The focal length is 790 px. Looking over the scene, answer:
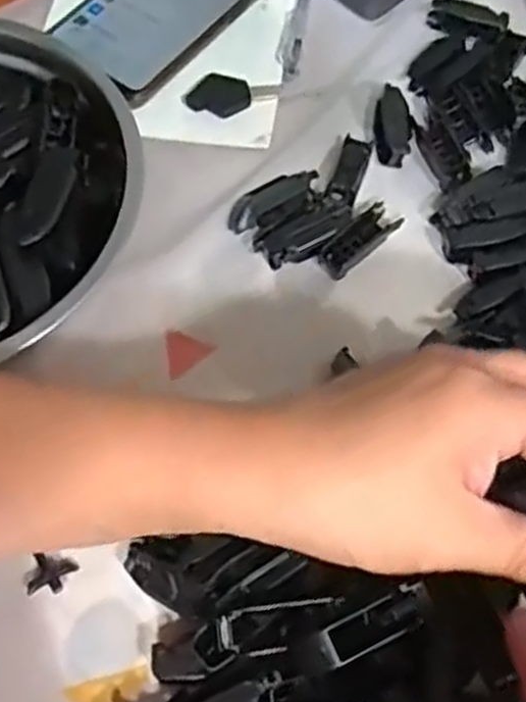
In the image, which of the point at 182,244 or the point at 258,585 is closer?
the point at 258,585

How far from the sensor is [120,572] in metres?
0.35

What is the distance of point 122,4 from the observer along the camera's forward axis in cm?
46.9

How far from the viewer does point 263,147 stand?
17.38 inches

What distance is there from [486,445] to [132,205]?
0.20 metres

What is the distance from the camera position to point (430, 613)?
317 millimetres

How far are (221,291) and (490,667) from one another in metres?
0.21

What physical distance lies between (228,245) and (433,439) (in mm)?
213

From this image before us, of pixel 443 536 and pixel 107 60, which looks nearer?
pixel 443 536

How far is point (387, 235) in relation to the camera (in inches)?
16.23

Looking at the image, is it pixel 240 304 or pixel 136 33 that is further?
pixel 136 33

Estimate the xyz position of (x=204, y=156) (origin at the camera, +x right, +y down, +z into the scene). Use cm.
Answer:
(-3.3, -10.9, 44.0)

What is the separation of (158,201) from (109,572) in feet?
0.61

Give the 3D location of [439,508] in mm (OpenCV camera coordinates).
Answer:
(53, 47, 238)

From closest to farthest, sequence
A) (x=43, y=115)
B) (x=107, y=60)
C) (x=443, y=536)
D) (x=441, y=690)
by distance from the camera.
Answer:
(x=443, y=536) → (x=441, y=690) → (x=43, y=115) → (x=107, y=60)

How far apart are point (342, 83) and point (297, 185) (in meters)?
0.09

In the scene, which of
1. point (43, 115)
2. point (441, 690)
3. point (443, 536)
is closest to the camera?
point (443, 536)

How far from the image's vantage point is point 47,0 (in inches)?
19.40

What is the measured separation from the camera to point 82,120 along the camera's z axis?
40.9 cm

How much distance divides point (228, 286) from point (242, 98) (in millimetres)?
119

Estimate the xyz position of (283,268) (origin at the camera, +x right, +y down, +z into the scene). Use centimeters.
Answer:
(1.1, -4.3, 41.5)

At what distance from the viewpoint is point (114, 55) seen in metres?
0.45

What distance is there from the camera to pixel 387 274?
413 millimetres
